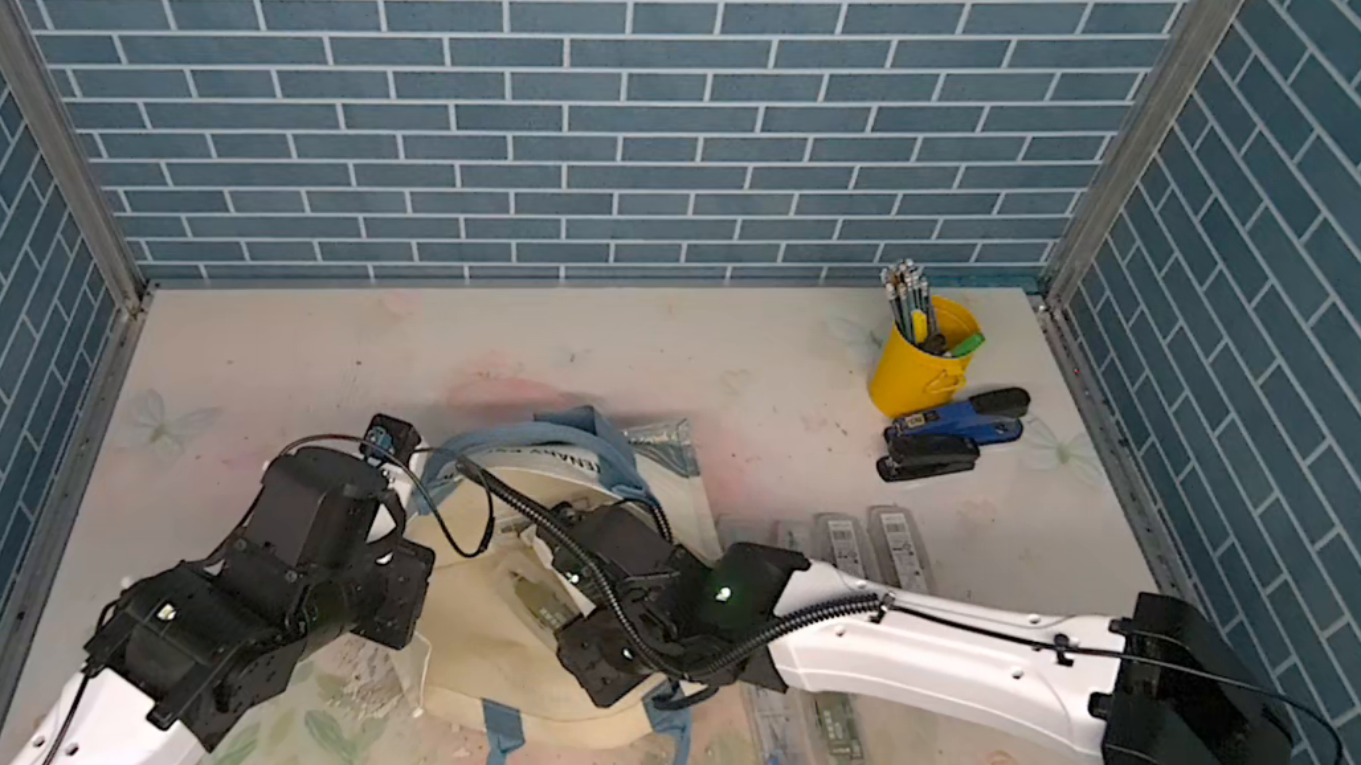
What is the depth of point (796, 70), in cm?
104.6
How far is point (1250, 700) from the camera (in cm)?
47.8
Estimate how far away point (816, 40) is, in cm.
101.8
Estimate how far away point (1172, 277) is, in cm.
106.4
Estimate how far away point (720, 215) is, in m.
1.201
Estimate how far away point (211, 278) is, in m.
1.293
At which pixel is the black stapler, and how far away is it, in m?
(910, 455), 1.048 m
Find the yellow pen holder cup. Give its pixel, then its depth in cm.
(907, 380), 104.6 cm
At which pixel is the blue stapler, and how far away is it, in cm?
(996, 414), 107.2 cm
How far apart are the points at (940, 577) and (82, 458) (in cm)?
95.5
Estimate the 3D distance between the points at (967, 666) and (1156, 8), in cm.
83.0
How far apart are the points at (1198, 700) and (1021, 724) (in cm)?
9.0
